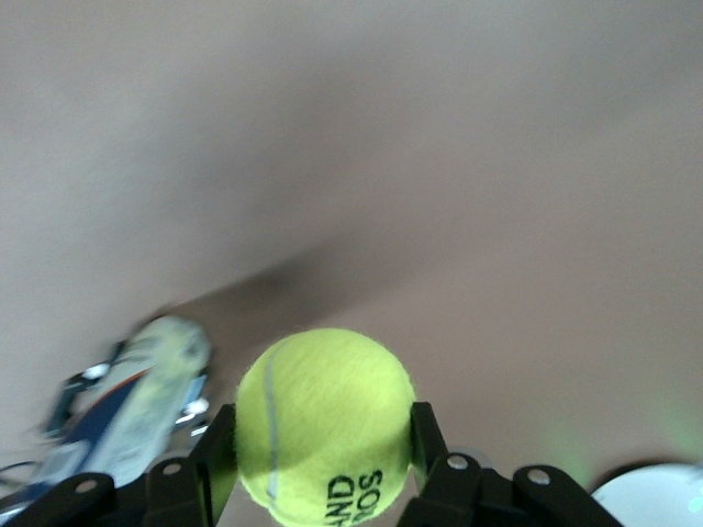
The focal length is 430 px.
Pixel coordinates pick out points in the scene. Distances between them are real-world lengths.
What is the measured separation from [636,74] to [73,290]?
53.8cm

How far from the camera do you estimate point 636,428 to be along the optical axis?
20.63 inches

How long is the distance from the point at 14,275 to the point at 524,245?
0.501 m

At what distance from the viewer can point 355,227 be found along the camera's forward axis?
15.17 inches

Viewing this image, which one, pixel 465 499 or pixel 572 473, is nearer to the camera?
pixel 465 499

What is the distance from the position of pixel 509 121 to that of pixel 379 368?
265mm

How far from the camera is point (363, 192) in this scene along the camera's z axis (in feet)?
1.204

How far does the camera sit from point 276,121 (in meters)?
0.336

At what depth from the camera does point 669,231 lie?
1.237 ft

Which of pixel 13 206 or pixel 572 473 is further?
pixel 572 473

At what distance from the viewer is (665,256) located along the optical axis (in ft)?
1.283

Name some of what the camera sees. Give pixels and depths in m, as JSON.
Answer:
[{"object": "yellow-green tennis ball", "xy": [325, 422], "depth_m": 0.127}, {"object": "can", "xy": [132, 402], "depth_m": 0.350}]

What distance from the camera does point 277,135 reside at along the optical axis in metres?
0.343

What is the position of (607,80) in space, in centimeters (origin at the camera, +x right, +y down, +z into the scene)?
(18.8, -13.7, 31.2)

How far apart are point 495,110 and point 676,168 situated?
0.531ft

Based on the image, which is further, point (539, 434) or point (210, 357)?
point (539, 434)

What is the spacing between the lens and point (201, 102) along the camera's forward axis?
33.0 centimetres

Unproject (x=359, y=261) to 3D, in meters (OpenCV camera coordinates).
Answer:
(0.005, -0.003, 0.405)
